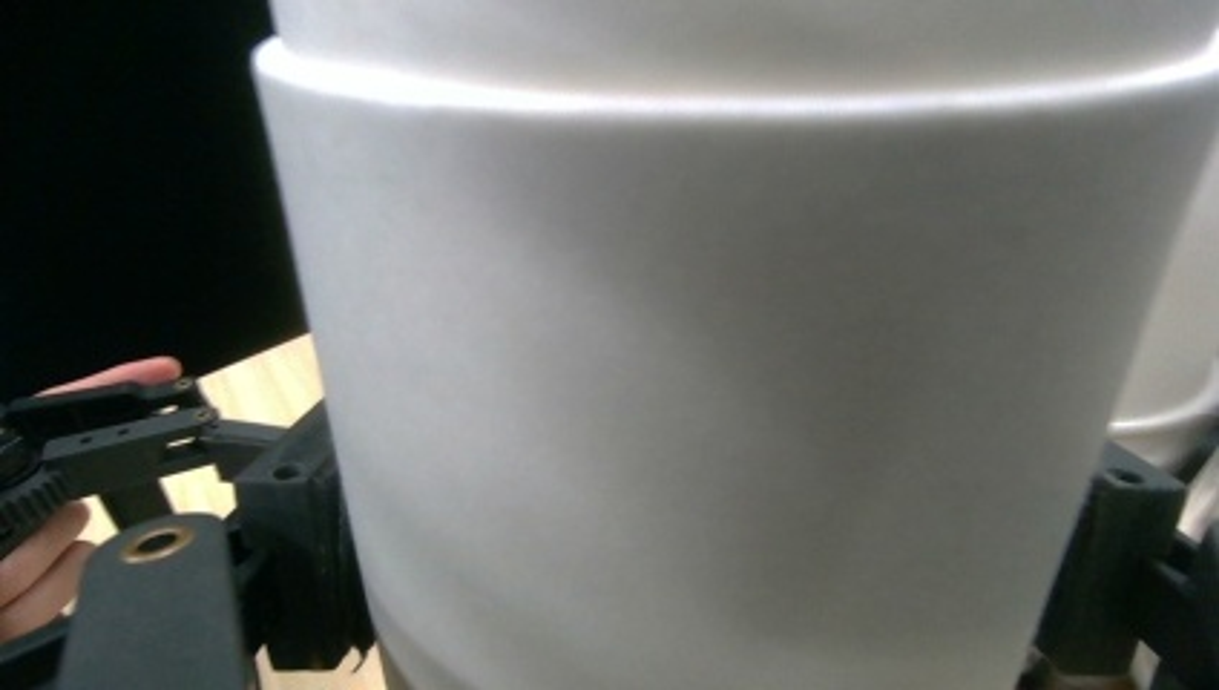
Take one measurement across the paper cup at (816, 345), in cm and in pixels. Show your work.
Actual size ≈ 6.8 cm
Edge pixels: (317, 345), (1134, 345)
Size in the image = 1134 - 317 = 817 px
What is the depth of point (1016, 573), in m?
0.055
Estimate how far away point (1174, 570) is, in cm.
7.1
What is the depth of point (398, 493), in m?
0.056
